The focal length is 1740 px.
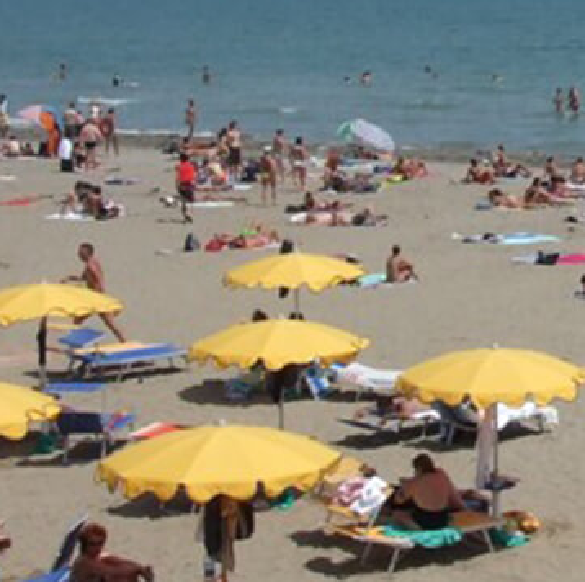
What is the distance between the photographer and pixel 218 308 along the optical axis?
2111 centimetres

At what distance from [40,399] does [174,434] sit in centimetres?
167

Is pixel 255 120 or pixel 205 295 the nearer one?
pixel 205 295

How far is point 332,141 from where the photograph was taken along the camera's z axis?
158 feet

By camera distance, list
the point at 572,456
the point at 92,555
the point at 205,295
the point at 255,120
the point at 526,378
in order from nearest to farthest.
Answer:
1. the point at 92,555
2. the point at 526,378
3. the point at 572,456
4. the point at 205,295
5. the point at 255,120

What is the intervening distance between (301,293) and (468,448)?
24.9 feet

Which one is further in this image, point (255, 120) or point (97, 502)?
point (255, 120)

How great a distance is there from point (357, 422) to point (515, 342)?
4438 mm

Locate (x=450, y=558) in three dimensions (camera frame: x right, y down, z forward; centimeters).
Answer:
(106, 179, 1173)

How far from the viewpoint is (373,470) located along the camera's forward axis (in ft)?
44.3

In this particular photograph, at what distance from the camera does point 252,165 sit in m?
35.0

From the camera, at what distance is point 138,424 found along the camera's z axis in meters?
15.5

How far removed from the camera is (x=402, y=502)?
38.3ft

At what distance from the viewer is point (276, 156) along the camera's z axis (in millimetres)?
34205

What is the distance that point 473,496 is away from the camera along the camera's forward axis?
1221cm

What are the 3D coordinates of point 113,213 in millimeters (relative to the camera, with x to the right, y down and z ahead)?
(-3040, -1319, 29602)

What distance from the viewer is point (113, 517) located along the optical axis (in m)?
12.9

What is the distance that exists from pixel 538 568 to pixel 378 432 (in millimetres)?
3743

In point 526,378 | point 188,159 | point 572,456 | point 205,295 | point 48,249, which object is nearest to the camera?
point 526,378

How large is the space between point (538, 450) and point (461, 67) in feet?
212

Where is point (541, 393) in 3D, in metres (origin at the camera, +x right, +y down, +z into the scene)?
(1.65, 0.68, 11.54)

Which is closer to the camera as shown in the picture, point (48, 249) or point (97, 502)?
point (97, 502)

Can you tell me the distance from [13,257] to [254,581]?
48.2ft
